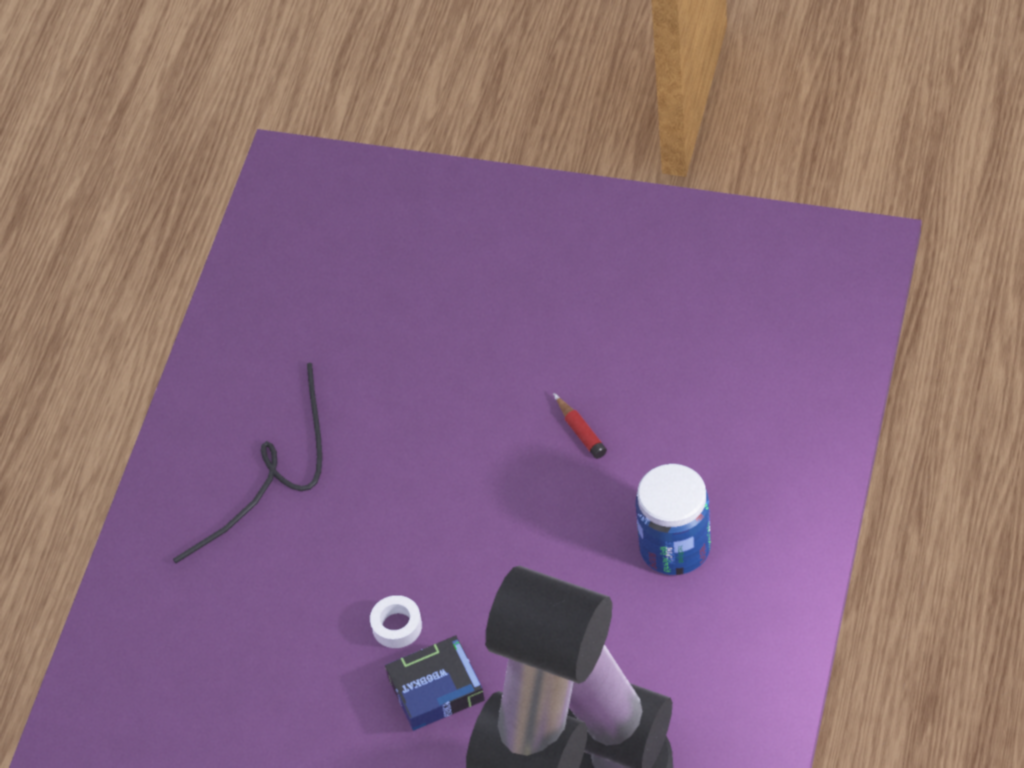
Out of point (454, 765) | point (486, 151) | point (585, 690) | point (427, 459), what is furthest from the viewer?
point (486, 151)

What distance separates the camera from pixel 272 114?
4410 mm

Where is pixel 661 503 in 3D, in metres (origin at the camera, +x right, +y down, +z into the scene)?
(0.152, 0.121, 2.731)

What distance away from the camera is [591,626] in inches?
87.72

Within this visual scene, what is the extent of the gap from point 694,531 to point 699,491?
0.042 m

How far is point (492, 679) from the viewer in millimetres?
2753

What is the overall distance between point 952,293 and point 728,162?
0.431 m

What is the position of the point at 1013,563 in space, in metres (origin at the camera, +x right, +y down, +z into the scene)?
(0.708, 0.253, 3.802)

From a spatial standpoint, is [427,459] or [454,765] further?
[427,459]

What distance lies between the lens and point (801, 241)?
3.047 m

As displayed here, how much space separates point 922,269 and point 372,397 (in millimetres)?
1398

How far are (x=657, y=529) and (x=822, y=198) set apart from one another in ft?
5.171

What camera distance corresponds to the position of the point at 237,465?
2.934 meters

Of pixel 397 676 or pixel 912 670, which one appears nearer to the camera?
pixel 397 676

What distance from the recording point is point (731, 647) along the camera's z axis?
275.1 cm

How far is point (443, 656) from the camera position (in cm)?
274.2

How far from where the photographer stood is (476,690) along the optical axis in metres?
2.717
